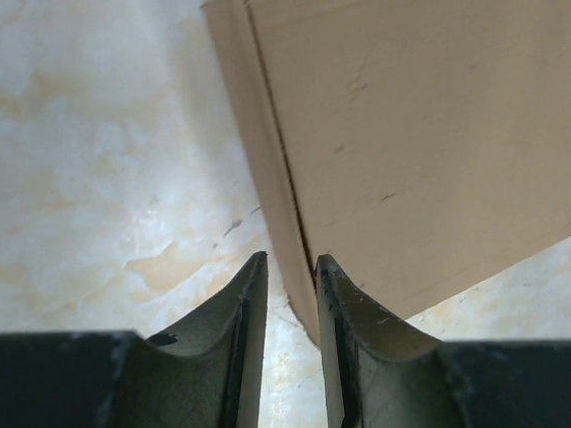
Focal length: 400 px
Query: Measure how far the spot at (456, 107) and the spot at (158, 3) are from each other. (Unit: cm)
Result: 14.7
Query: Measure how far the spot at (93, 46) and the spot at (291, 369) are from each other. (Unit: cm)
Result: 24.5
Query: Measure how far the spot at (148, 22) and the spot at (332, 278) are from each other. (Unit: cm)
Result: 14.7
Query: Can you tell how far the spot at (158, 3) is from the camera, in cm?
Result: 18.1
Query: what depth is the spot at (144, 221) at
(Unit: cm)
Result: 21.7
